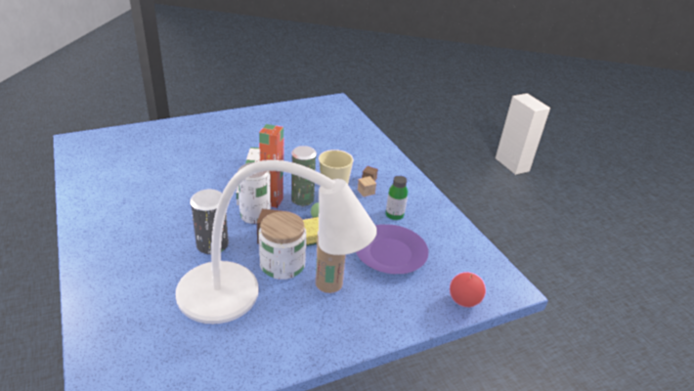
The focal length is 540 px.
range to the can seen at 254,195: 111.2 centimeters
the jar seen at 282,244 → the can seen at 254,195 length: 17.6 centimeters
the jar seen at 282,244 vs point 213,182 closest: the jar seen at 282,244
